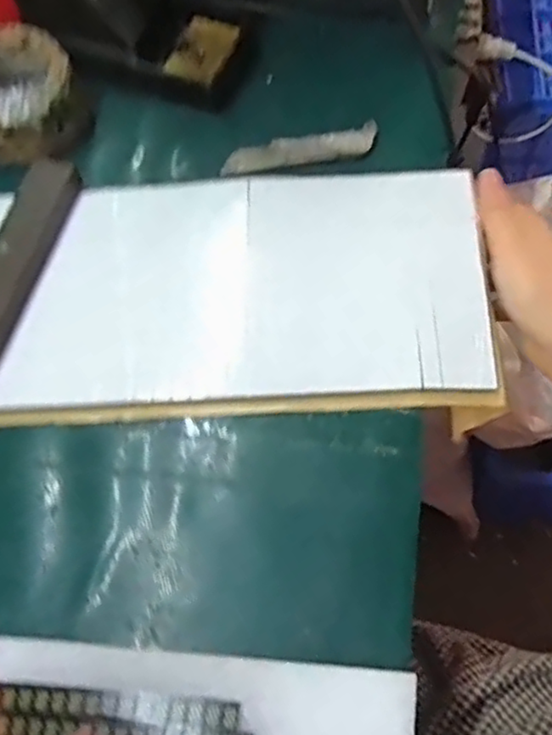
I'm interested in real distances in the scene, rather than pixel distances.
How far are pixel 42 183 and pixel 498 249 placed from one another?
0.285 m

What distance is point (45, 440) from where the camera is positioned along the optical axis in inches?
15.36

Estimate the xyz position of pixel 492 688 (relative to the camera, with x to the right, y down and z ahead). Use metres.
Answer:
(0.141, 0.210, 0.421)

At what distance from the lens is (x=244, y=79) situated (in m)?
0.494

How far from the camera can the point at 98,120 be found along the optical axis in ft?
1.616

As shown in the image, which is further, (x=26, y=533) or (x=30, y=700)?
(x=26, y=533)

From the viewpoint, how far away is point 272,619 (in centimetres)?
33.4

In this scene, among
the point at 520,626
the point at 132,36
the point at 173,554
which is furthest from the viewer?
the point at 520,626

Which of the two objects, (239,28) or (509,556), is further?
(509,556)

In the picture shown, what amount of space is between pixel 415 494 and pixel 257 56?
0.326 metres

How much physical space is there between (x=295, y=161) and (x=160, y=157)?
0.095 m

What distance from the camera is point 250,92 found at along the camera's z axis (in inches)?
19.44

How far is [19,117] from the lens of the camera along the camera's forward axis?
45.9 cm

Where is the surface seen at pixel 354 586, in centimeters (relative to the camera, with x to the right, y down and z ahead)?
(4.1, 11.4, 34.1)

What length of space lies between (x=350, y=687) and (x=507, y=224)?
0.860 ft

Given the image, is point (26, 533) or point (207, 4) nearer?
point (26, 533)

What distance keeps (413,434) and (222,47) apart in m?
0.300

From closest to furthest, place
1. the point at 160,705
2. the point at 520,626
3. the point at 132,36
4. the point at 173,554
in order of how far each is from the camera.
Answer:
the point at 160,705
the point at 173,554
the point at 132,36
the point at 520,626

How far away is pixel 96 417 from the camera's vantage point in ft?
1.295

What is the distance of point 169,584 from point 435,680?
0.229m

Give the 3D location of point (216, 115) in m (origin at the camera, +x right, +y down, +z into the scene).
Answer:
(-0.041, -0.177, 0.495)

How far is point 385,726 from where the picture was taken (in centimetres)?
30.4

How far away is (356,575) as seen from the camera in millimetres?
344
